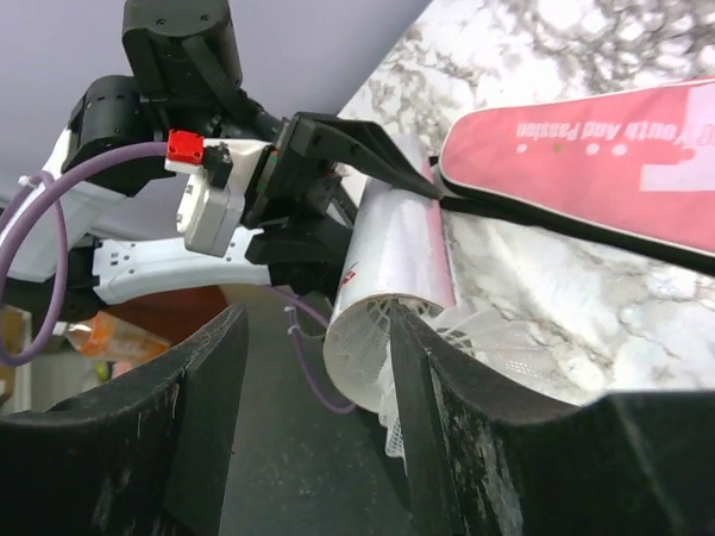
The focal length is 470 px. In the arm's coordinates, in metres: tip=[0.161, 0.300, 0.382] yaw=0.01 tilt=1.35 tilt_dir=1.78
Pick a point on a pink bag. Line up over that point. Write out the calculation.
Pink bag: at (610, 169)
Spot straight below the gripper: (607, 399)
Error right in the image ≈ 0.052 m
Error up in the image ≈ 0.203 m
Image right, in the arm's axes = (cos(yaw), sin(yaw)) = (cos(0.01), sin(0.01)) = (1.000, 0.010)
Image up, in the arm's axes = (-sin(yaw), cos(yaw)) = (-0.010, 1.000)
Move = error right × image right + error up × image up = 0.052 × (1.000, 0.010) + 0.203 × (-0.010, 1.000) = (0.050, 0.204) m
Target = tip + move = (0.161, 0.300) + (0.050, 0.204) = (0.211, 0.504) m
Length of the move = √(0.050² + 0.204²) = 0.210 m
Already lined up (within 0.02 m)? 0.210 ≥ 0.02, so no
